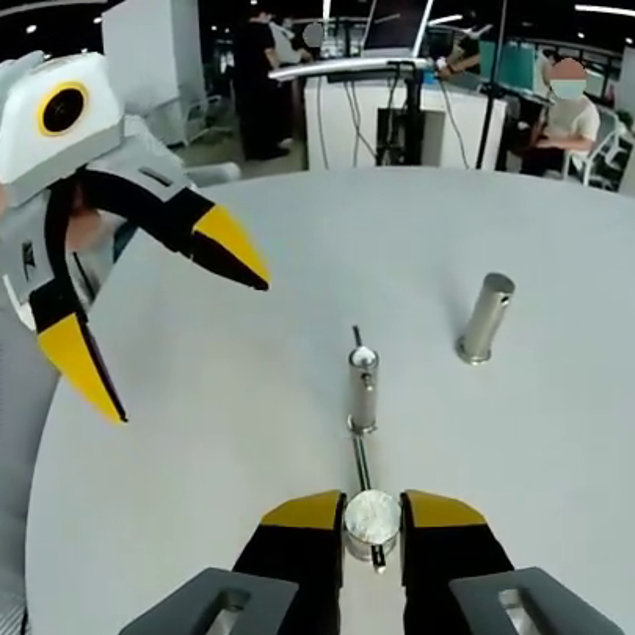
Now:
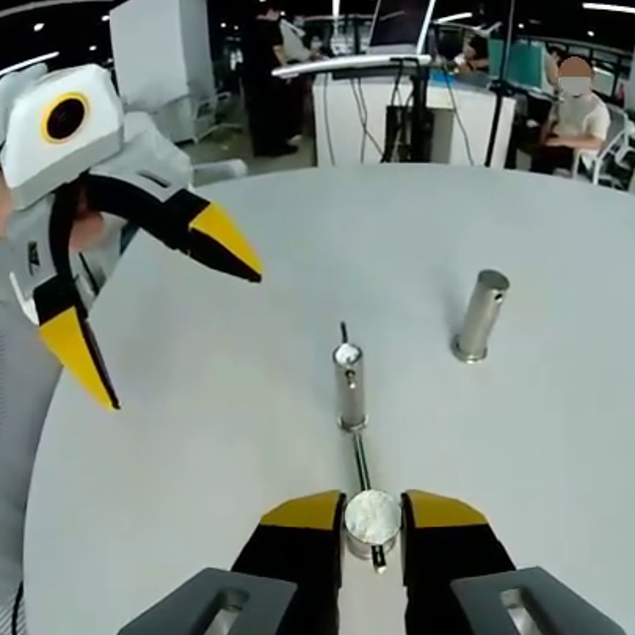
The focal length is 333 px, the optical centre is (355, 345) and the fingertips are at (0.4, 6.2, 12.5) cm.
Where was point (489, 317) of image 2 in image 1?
[495, 319]
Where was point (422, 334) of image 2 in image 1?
[426, 337]
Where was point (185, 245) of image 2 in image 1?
[188, 248]
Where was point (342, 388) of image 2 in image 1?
[357, 390]
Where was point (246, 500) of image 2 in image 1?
[247, 505]
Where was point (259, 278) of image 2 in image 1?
[266, 285]
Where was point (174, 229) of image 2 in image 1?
[176, 231]
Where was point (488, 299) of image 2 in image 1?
[494, 302]
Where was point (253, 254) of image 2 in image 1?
[258, 260]
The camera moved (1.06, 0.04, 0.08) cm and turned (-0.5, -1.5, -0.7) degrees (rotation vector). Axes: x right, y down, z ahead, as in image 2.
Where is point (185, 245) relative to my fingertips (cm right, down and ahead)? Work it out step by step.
Match in image 1: (188, 248)
Lens distortion: too large to triangulate
Depth by eye: about 15.4 cm
Right of the camera: about -9.0 cm
Down from the camera: about -5.3 cm
From the fingertips = (right, down, depth) - fingertips = (-9.0, -5.3, 15.4) - (0.4, 6.2, 12.5) = (-9.4, -11.5, 2.9) cm
If I closed now, would that point be between the fingertips? no
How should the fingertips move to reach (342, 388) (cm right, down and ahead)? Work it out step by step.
Match in image 1: (357, 390)
Lens distortion: small
Corrected for the turn = (357, 390) rotated by (0.5, 1.5, 0.7) degrees = (365, 387)
Disparity in x = 365 - 342 = 23 px
Pixels from centre = 365 - 355 = 10 px
Depth = (focal length * move right - pixels from centre * move ahead) / disparity = (333 * 1.06 - 10 * 0.08) / 23 = (352.98 - 0.8) / 23 = 352.18 / 23 = 15.3 cm
Right of the camera = (x - centre x) * depth / focal length = (342 - 355) * 15.3 / 333 = -0.6 cm
Down from the camera = (y - centre y) * depth / focal length = (388 - 345) * 15.3 / 333 = 2.0 cm
From the fingertips = (right, down, depth) - fingertips = (-0.6, 2.0, 15.3) - (0.4, 6.2, 12.5) = (-1.0, -4.2, 2.8) cm
If I closed now, would that point be between the fingertips? no
